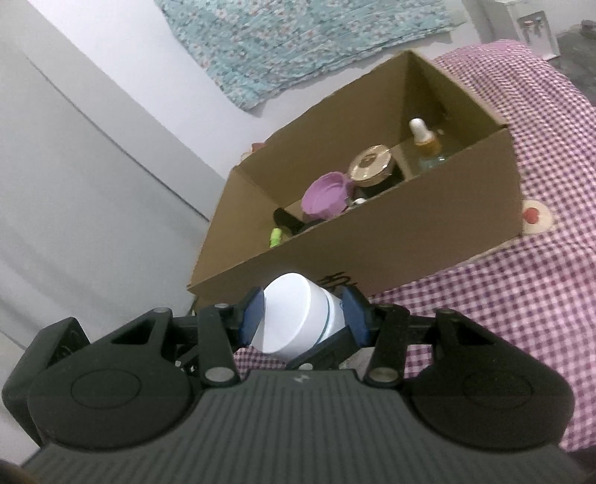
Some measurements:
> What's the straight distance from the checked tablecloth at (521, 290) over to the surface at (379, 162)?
21.8 cm
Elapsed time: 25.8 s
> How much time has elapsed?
The elapsed time is 25.8 s.
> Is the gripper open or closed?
Closed around an object
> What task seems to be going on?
The gripper seems to be moving a white round object into or out of a cardboard box.
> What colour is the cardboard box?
Brown
